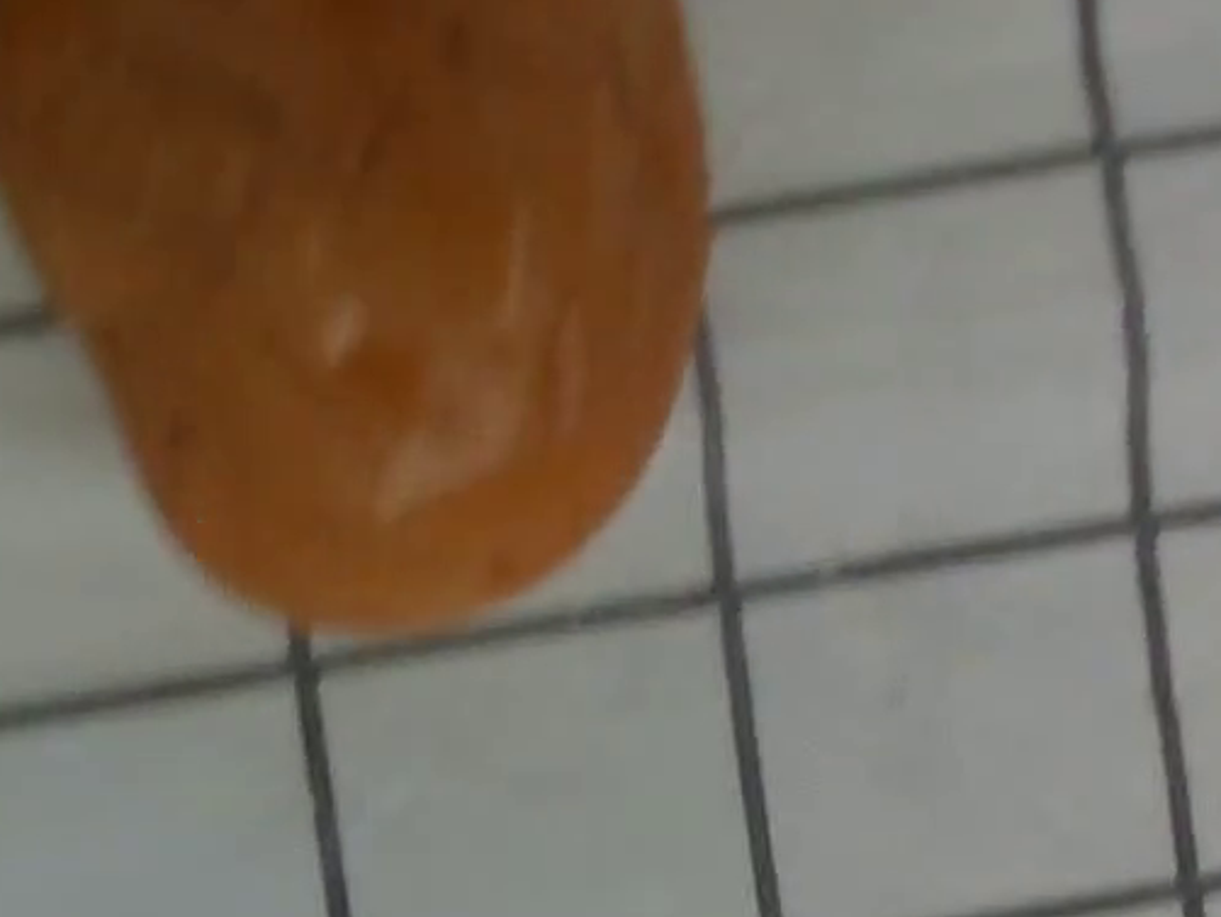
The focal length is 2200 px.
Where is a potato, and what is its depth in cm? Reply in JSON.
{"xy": [319, 6], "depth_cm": 18.0}
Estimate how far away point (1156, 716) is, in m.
0.252
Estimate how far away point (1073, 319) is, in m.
0.249
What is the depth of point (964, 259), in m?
0.247
